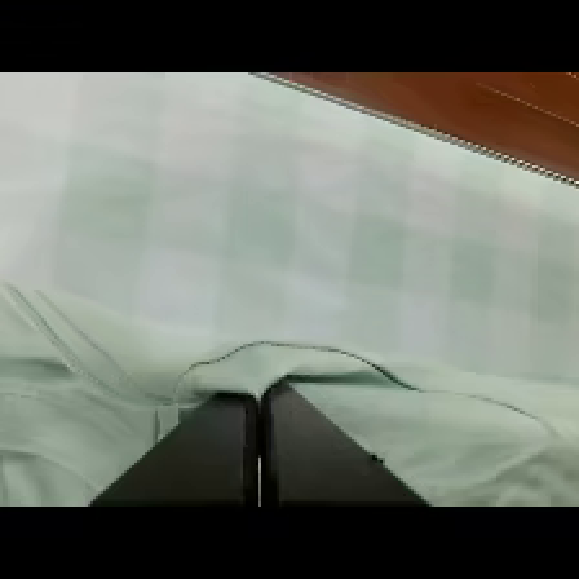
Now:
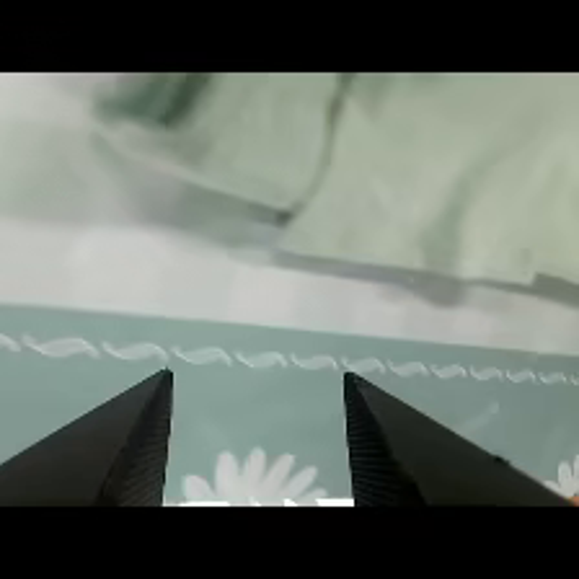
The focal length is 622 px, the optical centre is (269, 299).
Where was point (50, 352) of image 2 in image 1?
out of view
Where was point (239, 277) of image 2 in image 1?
out of view
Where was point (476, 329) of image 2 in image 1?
out of view
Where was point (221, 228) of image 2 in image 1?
out of view
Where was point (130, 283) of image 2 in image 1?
out of view
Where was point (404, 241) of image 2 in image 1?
out of view
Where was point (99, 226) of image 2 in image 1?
out of view
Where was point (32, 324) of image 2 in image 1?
out of view
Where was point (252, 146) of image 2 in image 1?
out of view
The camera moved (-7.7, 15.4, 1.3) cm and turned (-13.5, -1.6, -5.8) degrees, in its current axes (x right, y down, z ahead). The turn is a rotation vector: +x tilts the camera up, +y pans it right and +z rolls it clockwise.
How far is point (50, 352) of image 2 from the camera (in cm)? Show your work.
Match in image 1: out of view, so can't triangulate
Depth: about 28.0 cm
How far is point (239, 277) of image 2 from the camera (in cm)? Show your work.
Match in image 1: out of view, so can't triangulate
Depth: about 31.5 cm
